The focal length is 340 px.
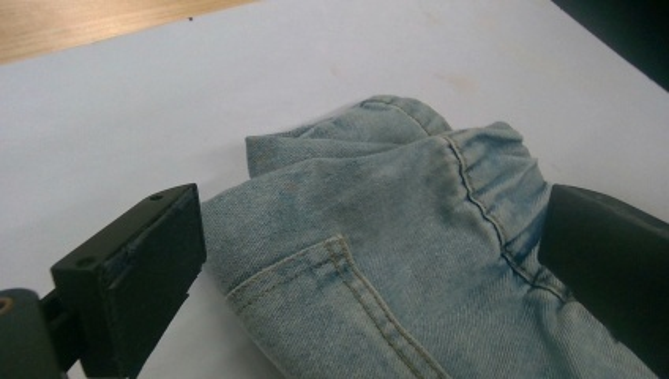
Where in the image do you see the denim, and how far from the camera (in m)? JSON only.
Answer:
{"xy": [395, 237], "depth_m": 0.142}

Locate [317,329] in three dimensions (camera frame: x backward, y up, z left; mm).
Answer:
(-109, -45, 5)

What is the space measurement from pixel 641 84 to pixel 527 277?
0.353 meters

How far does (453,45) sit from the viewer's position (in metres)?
0.295

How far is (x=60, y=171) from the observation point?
15.5 cm

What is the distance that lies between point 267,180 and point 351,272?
48mm

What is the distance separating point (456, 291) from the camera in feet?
0.447

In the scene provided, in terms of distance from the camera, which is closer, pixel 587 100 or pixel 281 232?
pixel 281 232

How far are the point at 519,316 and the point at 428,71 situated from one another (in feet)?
0.637

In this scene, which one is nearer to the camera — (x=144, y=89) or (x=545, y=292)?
(x=545, y=292)

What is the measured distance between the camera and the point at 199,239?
0.294 ft

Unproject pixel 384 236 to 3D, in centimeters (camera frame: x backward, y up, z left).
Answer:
(-14.1, -2.0, -2.1)

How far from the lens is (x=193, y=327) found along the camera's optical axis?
0.457 feet

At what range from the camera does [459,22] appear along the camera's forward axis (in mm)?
316

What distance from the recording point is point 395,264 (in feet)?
0.453

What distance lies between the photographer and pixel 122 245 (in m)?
0.061

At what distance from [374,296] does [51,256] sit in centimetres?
13.1

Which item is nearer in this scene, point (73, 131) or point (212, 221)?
point (212, 221)
